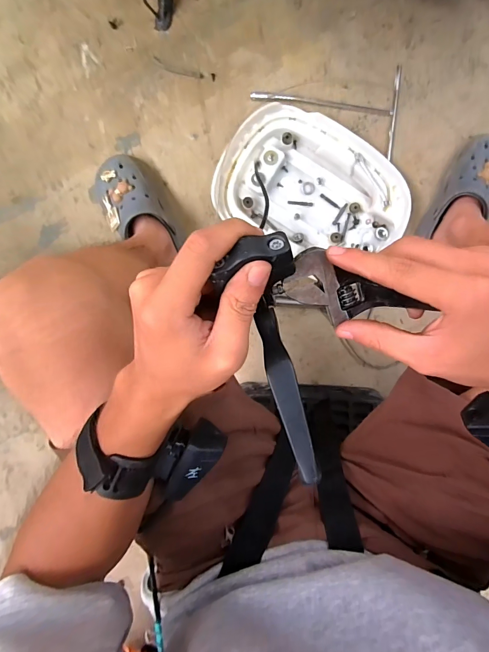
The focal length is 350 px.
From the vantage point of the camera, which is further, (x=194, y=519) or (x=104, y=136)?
(x=104, y=136)

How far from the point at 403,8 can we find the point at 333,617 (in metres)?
0.91

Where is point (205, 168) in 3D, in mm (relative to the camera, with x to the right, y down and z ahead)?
(-67, -315, 682)

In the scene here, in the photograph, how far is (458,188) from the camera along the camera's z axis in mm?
536

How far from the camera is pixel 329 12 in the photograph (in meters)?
0.60

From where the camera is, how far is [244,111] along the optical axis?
652 millimetres

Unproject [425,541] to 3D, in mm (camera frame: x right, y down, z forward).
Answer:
(188, 217, 340)

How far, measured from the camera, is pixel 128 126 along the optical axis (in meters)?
0.70

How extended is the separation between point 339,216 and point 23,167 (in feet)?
2.05

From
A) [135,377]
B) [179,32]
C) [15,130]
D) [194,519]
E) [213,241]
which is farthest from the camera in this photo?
[15,130]

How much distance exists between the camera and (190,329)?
20.1 centimetres

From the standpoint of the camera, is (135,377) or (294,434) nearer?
(294,434)

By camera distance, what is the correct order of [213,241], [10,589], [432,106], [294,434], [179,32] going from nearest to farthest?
1. [213,241]
2. [294,434]
3. [10,589]
4. [432,106]
5. [179,32]

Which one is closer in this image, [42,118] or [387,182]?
[387,182]

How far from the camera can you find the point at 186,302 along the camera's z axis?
7.60 inches

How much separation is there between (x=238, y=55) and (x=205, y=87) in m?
0.09

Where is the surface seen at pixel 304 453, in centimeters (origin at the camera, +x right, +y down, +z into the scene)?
(3.9, 7.5, 21.0)

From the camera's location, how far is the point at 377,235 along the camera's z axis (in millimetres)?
626

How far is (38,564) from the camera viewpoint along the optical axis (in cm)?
28.8

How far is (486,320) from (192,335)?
0.535 feet

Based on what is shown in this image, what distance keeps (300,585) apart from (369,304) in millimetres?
234

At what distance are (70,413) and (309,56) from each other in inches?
28.23

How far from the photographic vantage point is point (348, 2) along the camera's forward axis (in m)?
0.59
